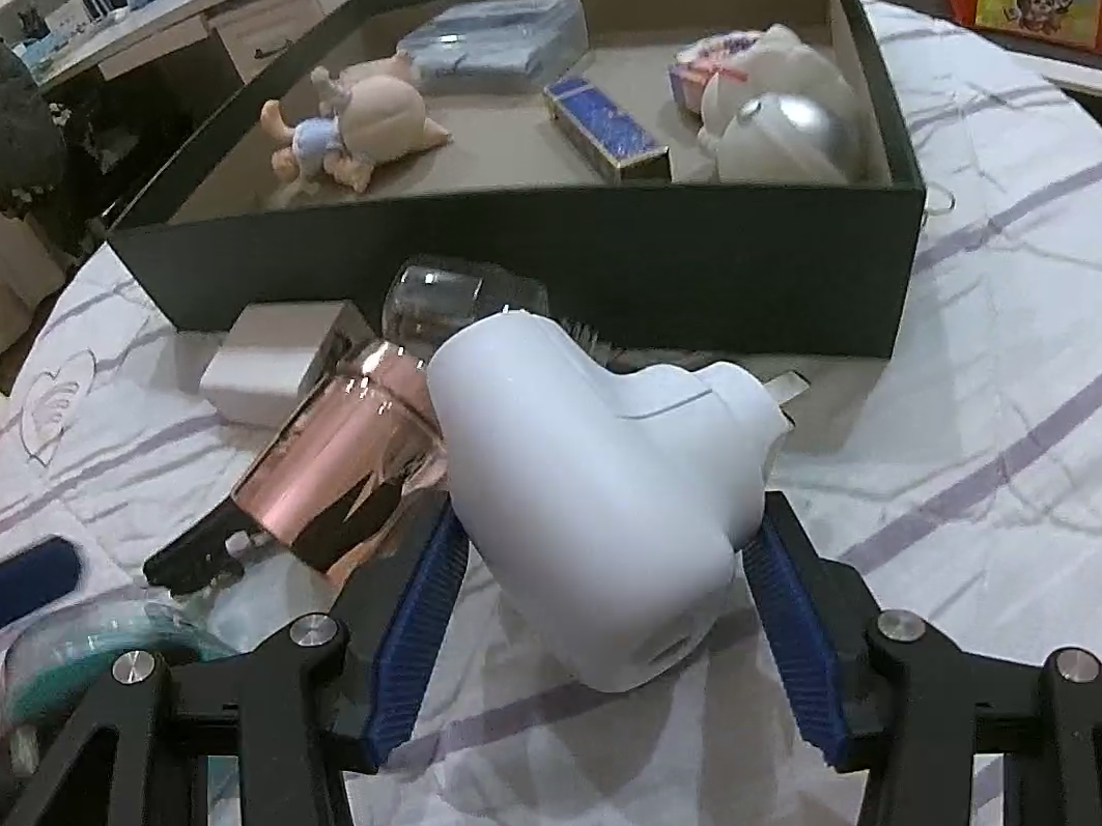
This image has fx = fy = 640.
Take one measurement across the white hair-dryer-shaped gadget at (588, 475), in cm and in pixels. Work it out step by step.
Real size ≈ 4.4 cm
Endpoints: (546, 644), (614, 374)
Size in pixels = √((614 - 546)² + (644 - 374)²) = 278 px
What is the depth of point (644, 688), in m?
0.118
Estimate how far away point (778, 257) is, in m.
0.142
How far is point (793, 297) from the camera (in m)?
0.151
